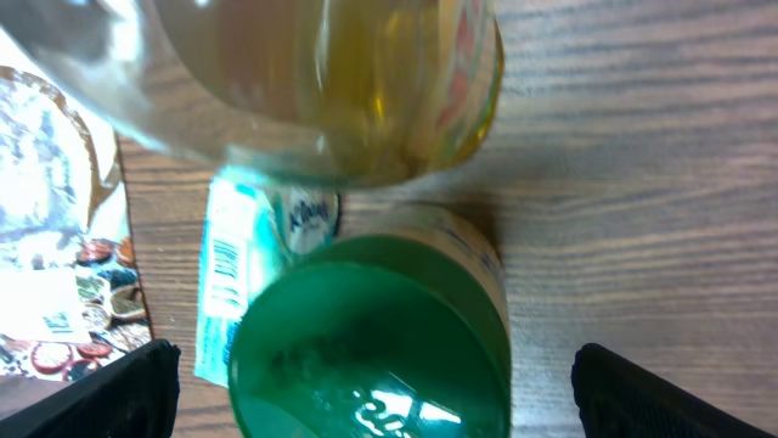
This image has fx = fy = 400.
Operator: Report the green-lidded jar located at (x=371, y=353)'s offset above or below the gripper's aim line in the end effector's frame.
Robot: 0.4 inches up.
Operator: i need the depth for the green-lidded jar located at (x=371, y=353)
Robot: 3.3 inches.
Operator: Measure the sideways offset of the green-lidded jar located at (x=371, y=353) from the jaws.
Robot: 0.1 inches left.
